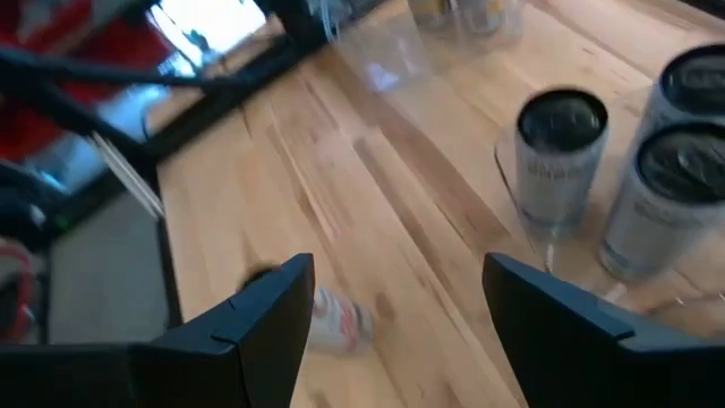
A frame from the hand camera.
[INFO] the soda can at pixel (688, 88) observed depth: 21.9 cm
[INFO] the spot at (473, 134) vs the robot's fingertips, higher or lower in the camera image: higher
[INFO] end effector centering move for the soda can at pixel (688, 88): right 18.0 cm, up 4.4 cm
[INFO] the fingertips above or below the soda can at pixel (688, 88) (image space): below
